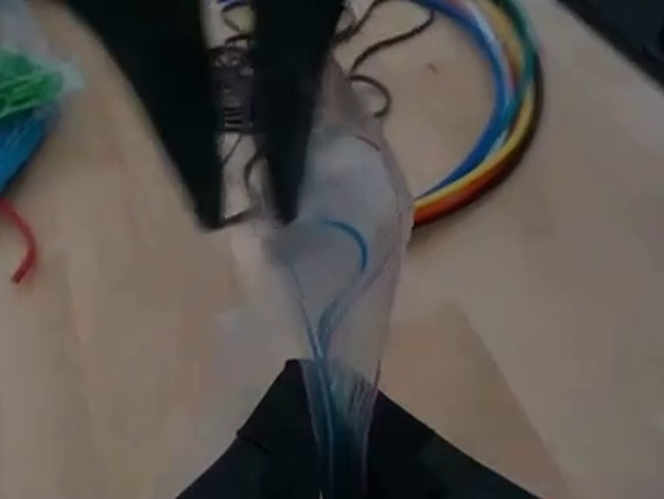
Which is nearer in depth, the surface at x=403, y=44 or the surface at x=251, y=317? Answer in JSON.
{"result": "surface at x=251, y=317"}
What's the distance between the surface at x=531, y=9 and the surface at x=2, y=415 (centimeters)? Answer in JSON.
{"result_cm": 38.2}
Is the surface at x=2, y=415 or is the surface at x=531, y=9 the farther one from the camera? Answer in JSON.
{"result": "surface at x=531, y=9"}
how far the surface at x=198, y=402 from the surface at x=251, y=317
(Unit: centimeters) Answer in JSON.
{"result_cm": 4.6}
Distance of the surface at x=537, y=359 from the lens (centimeters)? Answer in JSON.
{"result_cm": 24.9}
The surface at x=157, y=202 closer than 50 cm to the lens? Answer in JSON.
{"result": true}
Give the depth of the surface at x=198, y=402 relative to the camera. (Unit: centimeters) Answer in JSON.
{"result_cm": 24.7}
Estimate the distance that separates the surface at x=537, y=359 and the surface at x=157, y=202. (Unit: centimeters) Answer in JSON.
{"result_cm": 20.8}
